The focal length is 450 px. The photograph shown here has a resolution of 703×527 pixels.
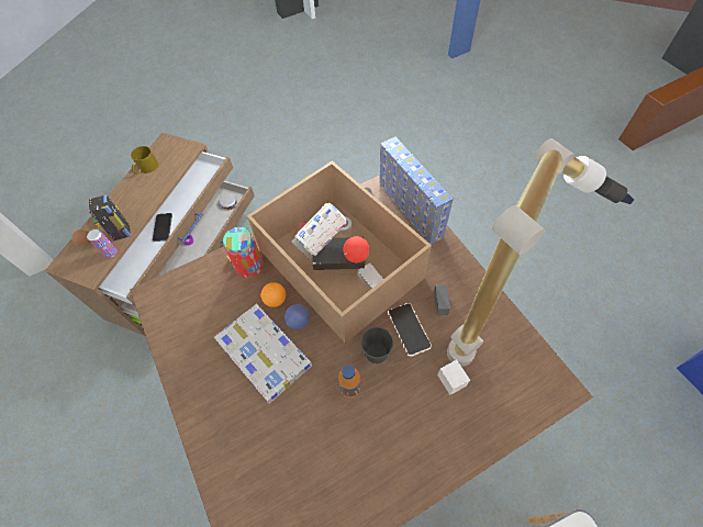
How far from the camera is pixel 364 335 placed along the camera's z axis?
3.728ft

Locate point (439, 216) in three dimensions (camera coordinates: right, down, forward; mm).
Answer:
(245, -129, 1251)

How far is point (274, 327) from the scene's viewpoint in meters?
1.201

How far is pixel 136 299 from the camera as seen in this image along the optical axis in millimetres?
1295

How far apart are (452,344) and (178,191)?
151.6cm

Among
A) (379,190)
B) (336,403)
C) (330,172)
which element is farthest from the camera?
(379,190)

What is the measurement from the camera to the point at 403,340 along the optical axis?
3.908 feet

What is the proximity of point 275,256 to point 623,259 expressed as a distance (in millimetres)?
1865

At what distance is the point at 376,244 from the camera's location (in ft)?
4.461

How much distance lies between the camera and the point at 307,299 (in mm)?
1249

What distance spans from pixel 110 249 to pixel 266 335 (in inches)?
37.85

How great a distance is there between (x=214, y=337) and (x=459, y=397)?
2.127ft

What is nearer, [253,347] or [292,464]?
[292,464]

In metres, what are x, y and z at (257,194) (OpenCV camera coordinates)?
(-0.533, -0.389, 2.558)

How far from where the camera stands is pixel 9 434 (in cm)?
191.8

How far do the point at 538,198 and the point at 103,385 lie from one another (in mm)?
2008

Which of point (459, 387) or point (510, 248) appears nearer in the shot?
point (510, 248)

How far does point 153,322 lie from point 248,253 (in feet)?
1.102

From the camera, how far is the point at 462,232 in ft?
7.790

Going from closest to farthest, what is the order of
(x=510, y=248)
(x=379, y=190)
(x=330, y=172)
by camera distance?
(x=510, y=248) → (x=330, y=172) → (x=379, y=190)

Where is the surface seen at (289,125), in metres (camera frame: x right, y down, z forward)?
(-0.391, -0.869, 2.845)

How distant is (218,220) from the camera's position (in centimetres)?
222.6

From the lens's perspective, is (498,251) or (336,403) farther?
(336,403)
